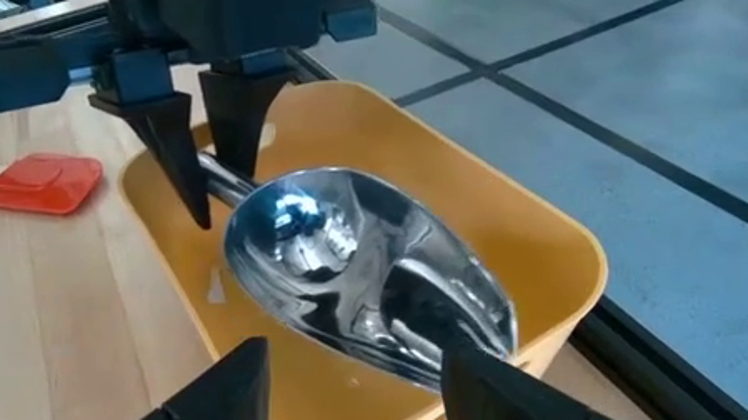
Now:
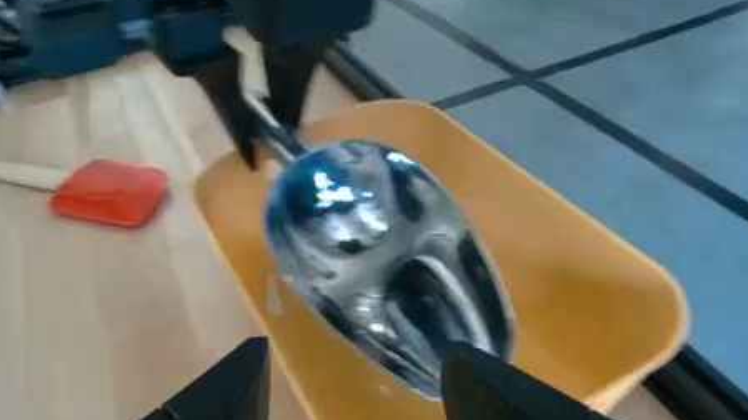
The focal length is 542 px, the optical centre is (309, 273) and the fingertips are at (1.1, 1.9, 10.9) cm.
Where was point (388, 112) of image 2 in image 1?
[322, 94]
